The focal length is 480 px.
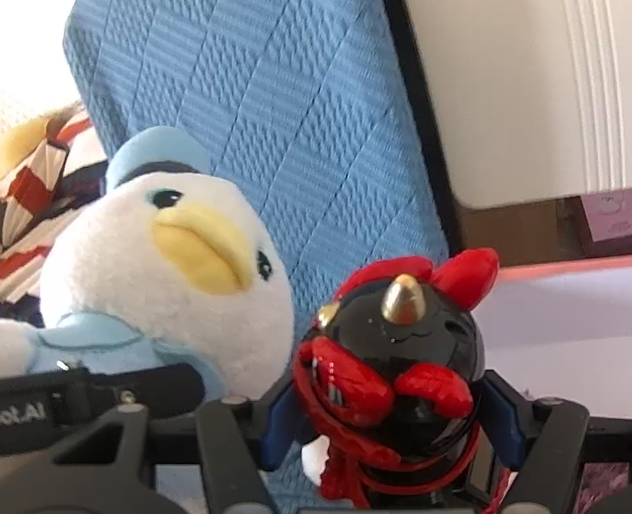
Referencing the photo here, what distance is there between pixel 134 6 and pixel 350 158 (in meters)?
0.242

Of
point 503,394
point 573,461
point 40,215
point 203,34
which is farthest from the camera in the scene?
point 40,215

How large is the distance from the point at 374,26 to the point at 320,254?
0.204 m

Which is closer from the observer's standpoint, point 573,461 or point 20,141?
point 573,461

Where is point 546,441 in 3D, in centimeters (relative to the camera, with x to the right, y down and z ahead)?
(4.1, 3.3, 7.3)

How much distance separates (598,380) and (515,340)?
0.102 meters

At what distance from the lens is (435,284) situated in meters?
0.117

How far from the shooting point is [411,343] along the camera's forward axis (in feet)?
0.340

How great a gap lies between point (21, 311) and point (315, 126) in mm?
564

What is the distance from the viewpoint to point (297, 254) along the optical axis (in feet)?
1.421

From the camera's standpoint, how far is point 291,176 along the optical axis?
0.402 metres

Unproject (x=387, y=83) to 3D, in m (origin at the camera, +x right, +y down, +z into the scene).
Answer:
(0.051, -0.133, 0.341)

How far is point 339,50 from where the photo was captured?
333 millimetres

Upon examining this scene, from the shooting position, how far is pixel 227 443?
81 mm

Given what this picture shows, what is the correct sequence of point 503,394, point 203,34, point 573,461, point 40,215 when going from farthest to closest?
1. point 40,215
2. point 203,34
3. point 503,394
4. point 573,461

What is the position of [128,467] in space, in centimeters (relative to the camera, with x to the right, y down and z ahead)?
(-3.3, 3.4, 7.0)

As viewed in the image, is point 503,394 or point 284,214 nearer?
point 503,394

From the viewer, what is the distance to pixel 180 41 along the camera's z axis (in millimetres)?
365

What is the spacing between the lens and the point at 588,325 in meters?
0.429

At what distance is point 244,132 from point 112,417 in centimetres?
33.6

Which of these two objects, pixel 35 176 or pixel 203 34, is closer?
pixel 203 34

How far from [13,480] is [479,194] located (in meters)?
0.436

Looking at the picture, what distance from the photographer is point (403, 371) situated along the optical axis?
10.1cm
